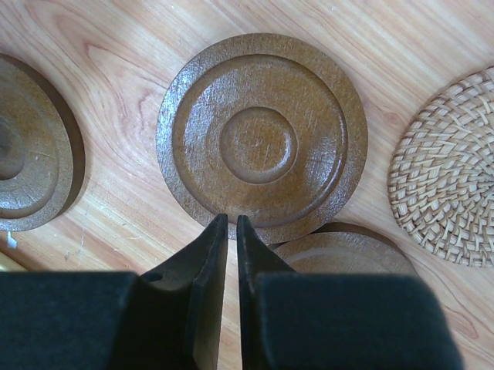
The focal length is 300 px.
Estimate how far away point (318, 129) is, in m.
0.150
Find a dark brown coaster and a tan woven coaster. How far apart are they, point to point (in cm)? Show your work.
Dark brown coaster: at (261, 134), depth ≈ 15.6 cm
Tan woven coaster: at (441, 169), depth ≈ 15.2 cm
Gap in the image plane ≈ 9.4 cm
Depth gap = 15.6 - 15.2 = 0.4 cm
Total distance = sqrt(gap in the image plane^2 + depth gap^2) = sqrt(9.4^2 + 0.4^2) = 9.4 cm
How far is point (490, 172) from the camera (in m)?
0.149
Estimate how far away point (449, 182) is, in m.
0.153
